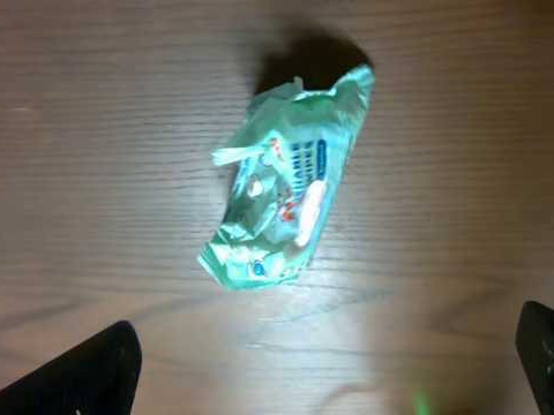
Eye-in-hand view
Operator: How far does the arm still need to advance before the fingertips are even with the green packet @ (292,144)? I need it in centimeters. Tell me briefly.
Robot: That'd be 7 centimeters.
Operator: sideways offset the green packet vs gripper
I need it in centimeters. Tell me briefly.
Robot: It comes to 1 centimeter left.
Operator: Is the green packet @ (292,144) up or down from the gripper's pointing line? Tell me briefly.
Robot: Move the gripper up.
